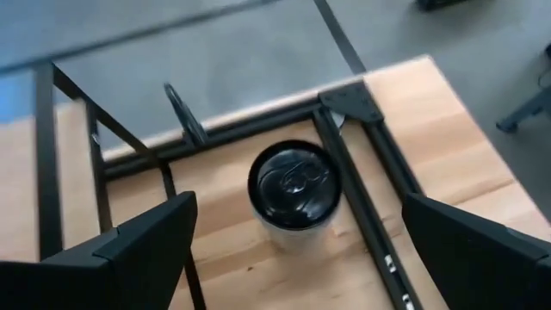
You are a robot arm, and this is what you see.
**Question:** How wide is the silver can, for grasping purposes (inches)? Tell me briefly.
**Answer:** The breadth of the silver can is about 2.1 inches.

